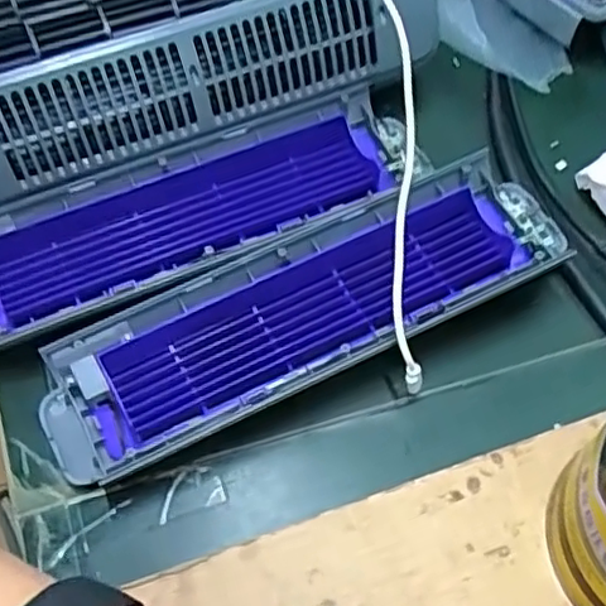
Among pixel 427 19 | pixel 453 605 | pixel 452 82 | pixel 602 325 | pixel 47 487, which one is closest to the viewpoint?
pixel 453 605

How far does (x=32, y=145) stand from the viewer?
423 mm

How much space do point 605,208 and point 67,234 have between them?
0.31 meters

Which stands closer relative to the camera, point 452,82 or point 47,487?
point 47,487

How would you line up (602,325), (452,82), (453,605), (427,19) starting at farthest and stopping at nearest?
(452,82) > (427,19) > (602,325) > (453,605)

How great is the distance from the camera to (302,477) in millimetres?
370

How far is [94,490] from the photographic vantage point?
1.200 feet

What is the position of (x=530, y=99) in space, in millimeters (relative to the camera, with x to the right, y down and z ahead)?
(146, -127, 513)

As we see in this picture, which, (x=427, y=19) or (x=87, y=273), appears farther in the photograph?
(x=427, y=19)

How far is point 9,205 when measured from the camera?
0.43 m

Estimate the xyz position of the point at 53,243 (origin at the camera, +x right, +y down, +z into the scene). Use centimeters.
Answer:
(-13.6, -3.1, 42.8)

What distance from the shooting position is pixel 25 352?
404 mm

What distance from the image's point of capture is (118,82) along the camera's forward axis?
43.4 centimetres

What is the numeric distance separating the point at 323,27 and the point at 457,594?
0.32m

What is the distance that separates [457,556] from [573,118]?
0.996 ft

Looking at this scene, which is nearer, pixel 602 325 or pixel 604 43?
pixel 602 325

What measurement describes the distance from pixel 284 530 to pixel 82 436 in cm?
11.4

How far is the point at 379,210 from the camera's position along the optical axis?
0.43m

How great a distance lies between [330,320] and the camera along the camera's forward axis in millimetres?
407

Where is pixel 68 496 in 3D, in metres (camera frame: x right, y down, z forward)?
(-0.116, 0.096, 0.366)

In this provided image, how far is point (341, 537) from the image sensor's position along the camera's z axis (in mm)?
351

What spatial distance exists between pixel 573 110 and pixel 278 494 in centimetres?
32.1

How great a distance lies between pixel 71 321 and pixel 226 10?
18.4 cm
